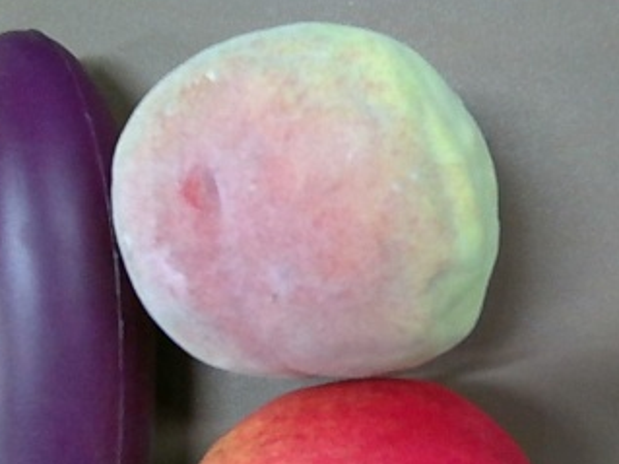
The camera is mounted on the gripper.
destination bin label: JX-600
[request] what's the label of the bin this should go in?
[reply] jx-600
[request] whats closer to the camera the spot at <299, 204> or the point at <571, 435>
[reply] spot at <299, 204>
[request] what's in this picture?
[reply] a close-up of a fuzzy pink and green peach-like fruit, with part of a purple eggplant on the left and part of a shiny red fruit below, all on a greyish-brown surface.
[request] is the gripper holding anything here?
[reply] no gripper visible
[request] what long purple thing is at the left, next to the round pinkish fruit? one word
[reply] eggplant
